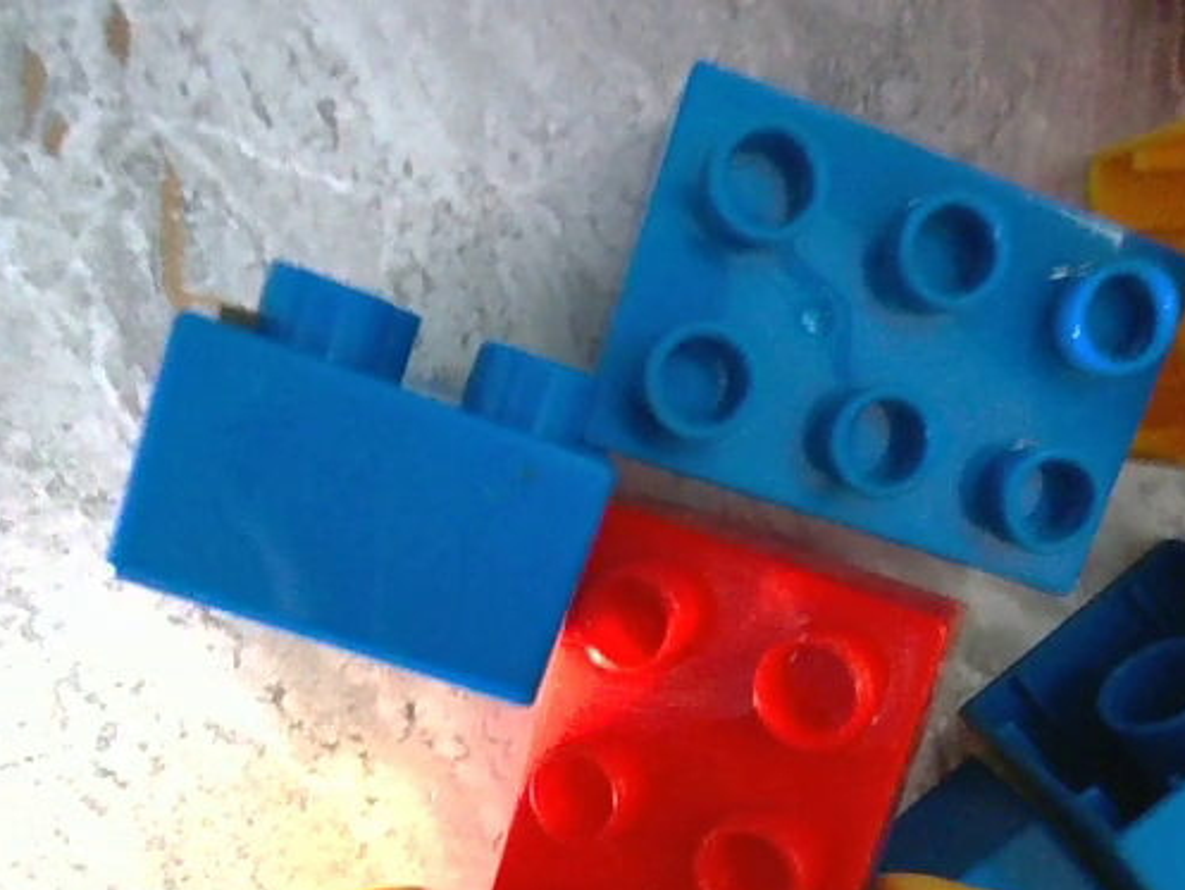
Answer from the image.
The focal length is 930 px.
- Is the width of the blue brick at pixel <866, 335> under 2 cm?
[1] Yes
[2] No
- 2
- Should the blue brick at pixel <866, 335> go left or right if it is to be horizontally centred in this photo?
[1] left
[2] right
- 1
